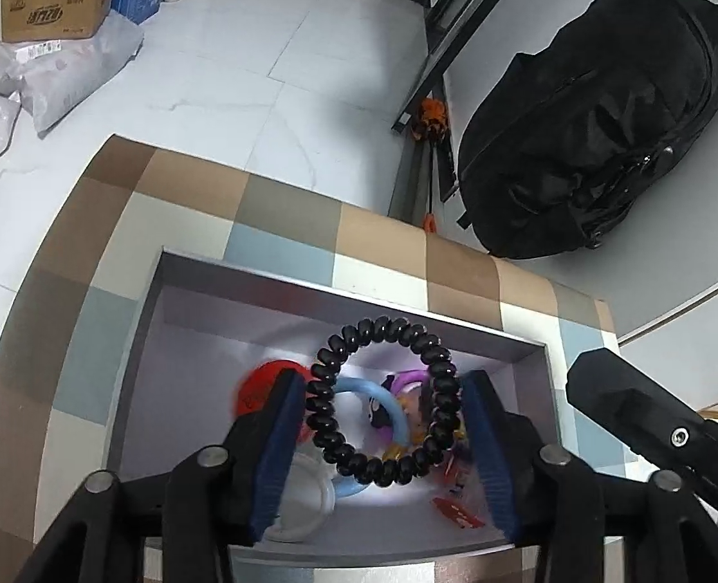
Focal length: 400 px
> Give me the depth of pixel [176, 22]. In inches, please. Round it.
36 inches
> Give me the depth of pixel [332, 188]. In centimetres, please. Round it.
85 centimetres
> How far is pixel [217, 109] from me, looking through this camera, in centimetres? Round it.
82 centimetres
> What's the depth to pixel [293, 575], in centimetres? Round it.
14 centimetres
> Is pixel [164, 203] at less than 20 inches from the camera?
yes
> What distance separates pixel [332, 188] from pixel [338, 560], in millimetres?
810 millimetres
